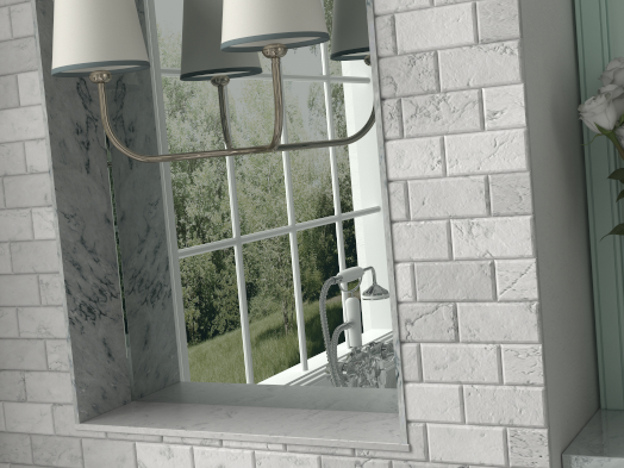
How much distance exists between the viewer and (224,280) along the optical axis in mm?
2114

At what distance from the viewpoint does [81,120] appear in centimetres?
213

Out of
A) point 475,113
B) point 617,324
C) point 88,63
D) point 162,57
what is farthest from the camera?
point 162,57

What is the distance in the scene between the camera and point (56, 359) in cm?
209

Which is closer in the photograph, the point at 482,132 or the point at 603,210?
the point at 482,132

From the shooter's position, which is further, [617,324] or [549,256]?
[617,324]

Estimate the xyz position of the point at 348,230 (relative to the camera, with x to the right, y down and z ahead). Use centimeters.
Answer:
(7, -1, 198)

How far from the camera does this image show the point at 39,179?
2.06 metres

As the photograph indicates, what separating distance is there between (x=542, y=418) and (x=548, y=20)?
0.65 meters

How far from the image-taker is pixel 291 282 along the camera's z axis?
80.6 inches

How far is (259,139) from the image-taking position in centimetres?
204

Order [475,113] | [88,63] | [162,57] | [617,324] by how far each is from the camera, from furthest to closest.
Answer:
[162,57]
[617,324]
[88,63]
[475,113]

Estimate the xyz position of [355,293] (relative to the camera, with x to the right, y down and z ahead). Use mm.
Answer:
(80, 112, 1989)

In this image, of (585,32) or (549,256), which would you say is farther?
(585,32)

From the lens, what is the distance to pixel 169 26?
6.90ft

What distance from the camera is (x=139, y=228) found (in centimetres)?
219

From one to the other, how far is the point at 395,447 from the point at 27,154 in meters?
0.92

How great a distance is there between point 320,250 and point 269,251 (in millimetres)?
110

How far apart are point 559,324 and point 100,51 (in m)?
0.91

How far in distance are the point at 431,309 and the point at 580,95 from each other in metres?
0.54

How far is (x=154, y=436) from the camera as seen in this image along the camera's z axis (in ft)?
6.58

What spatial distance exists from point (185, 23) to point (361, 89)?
40cm

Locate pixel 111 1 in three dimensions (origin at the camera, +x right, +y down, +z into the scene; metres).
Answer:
(-0.36, -0.41, 1.86)
